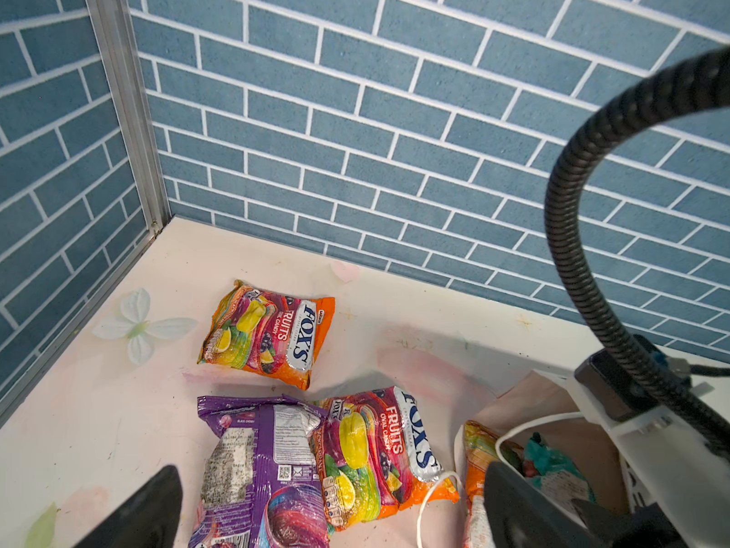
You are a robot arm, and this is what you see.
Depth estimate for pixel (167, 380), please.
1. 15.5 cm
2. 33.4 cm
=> 2.
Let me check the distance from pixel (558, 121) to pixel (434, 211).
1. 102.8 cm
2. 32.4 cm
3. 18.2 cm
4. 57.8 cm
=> 3.
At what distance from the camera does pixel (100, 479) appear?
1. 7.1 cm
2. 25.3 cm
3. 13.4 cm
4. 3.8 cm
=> 2.
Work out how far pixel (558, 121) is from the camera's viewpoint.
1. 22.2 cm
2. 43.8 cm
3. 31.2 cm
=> 2.
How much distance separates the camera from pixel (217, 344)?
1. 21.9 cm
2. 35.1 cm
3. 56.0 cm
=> 2.
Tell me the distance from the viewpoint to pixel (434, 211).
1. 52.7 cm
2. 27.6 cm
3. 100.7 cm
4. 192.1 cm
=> 1.
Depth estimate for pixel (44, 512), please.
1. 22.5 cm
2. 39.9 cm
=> 1.
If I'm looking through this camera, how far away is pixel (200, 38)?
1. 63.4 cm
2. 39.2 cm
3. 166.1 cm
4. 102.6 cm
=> 2.
